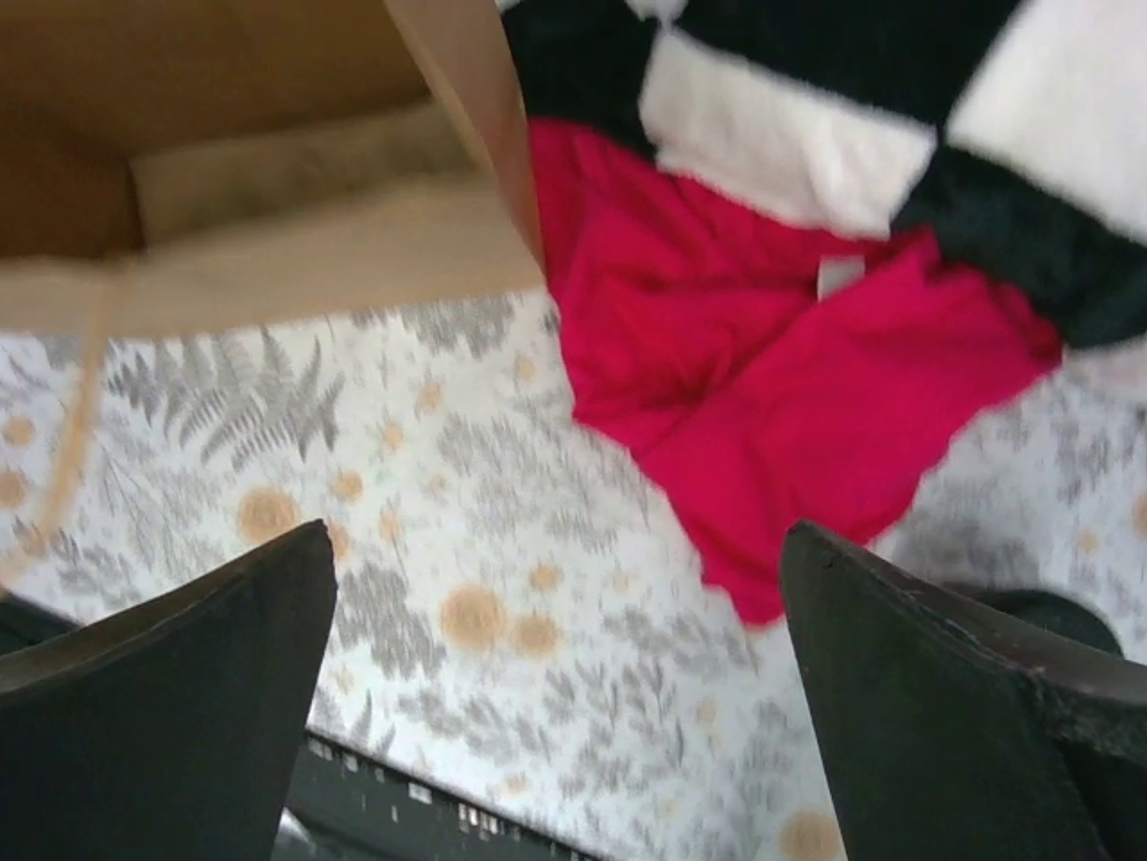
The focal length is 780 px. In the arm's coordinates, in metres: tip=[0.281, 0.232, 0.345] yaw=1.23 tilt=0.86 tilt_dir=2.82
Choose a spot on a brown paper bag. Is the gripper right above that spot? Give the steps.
Brown paper bag: at (31, 135)
Spot straight below the gripper: (580, 457)
Gap right in the image: about -0.271 m
Gap up in the image: about 0.168 m
Image right, in the arm's axes = (cos(yaw), sin(yaw)) = (cos(1.23), sin(1.23)) = (0.334, 0.942)
Image up, in the arm's axes = (-sin(yaw), cos(yaw)) = (-0.942, 0.334)
Move = gap right * image right + gap up * image up = -0.271 * (0.334, 0.942) + 0.168 * (-0.942, 0.334) = (-0.249, -0.199) m
Target = tip + move = (0.281, 0.232) + (-0.249, -0.199) = (0.032, 0.033) m
Distance to move = sqrt((-0.249)^2 + (-0.199)^2) = 0.319 m
Lined up (within 0.02 m)? 0.319 >= 0.02, so no
